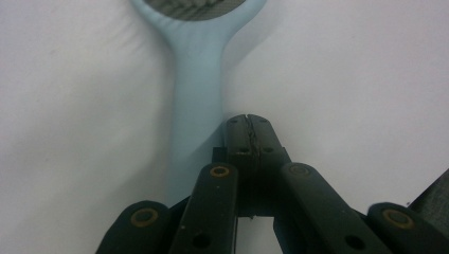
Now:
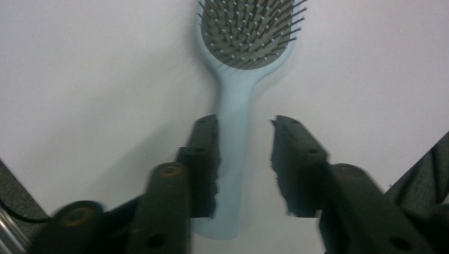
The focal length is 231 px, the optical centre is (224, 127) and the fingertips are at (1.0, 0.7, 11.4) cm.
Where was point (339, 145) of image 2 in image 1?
[335, 142]
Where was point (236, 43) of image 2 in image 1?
out of view
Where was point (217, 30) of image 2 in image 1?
out of view
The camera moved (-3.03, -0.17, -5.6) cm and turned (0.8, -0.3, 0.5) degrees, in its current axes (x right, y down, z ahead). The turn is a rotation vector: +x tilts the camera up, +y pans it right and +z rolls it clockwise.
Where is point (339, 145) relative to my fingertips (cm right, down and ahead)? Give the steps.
Match in image 1: (335, 142)
Lens distortion: small
Without the rotation = (335, 142) rotated by (-0.8, 0.3, -0.5) degrees = (337, 144)
Shift in x = 337 - 339 = -2 px, too small to triangulate
Depth: about 17.6 cm
Right of the camera = (x - centre x) * depth / focal length = (339 - 224) * 17.6 / 231 = 8.8 cm
Down from the camera = (y - centre y) * depth / focal length = (145 - 127) * 17.6 / 231 = 1.4 cm
Offset = (right, down, depth) - fingertips = (8.8, 1.4, 17.6) - (1.0, 0.7, 11.4) = (7.8, 0.7, 6.2) cm
Would the fingertips close on that exact spot? no
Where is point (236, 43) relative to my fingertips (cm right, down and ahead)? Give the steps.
Match in image 1: out of view, so can't triangulate
Depth: about 15.2 cm
Right of the camera = (x - centre x) * depth / focal length = (236 - 224) * 15.2 / 231 = 0.8 cm
Down from the camera = (y - centre y) * depth / focal length = (43 - 127) * 15.2 / 231 = -5.5 cm
Offset = (right, down, depth) - fingertips = (0.8, -5.5, 15.2) - (1.0, 0.7, 11.4) = (-0.2, -6.2, 3.8) cm
Would the fingertips close on that exact spot? no
